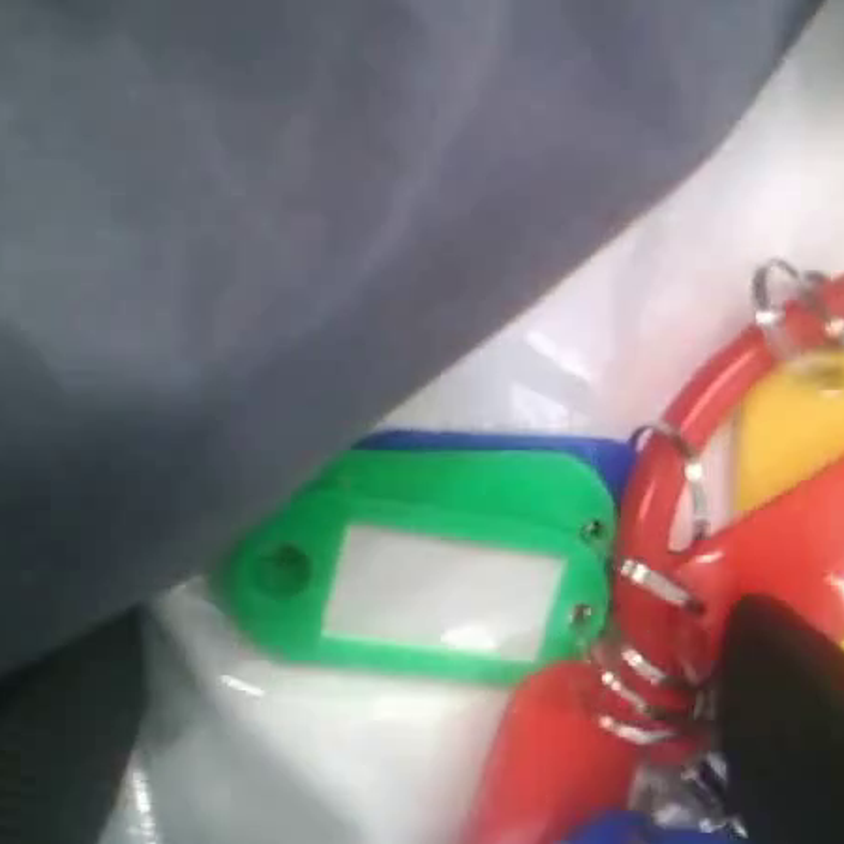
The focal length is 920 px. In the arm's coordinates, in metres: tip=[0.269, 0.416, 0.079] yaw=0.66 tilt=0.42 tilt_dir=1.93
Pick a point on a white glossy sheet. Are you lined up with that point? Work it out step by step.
White glossy sheet: at (310, 807)
Where the gripper would land: (433, 655)
Gap right in the picture ≈ -0.015 m
Gap up in the picture ≈ -0.013 m
Picture right, in the arm's axes = (cos(yaw), sin(yaw)) = (cos(0.66), sin(0.66)) = (0.790, 0.613)
Picture up, in the arm's axes = (-sin(yaw), cos(yaw)) = (-0.613, 0.790)
Move = gap right × picture right + gap up × picture up = -0.015 × (0.790, 0.613) + (-0.013) × (-0.613, 0.790) = (-0.004, -0.019) m
Goal = tip + move = (0.269, 0.416) + (-0.004, -0.019) = (0.265, 0.397) m
Length of the move = √((-0.004)² + (-0.019)²) = 0.019 m
Lined up (within 0.02 m)? 0.019 < 0.02, so yes
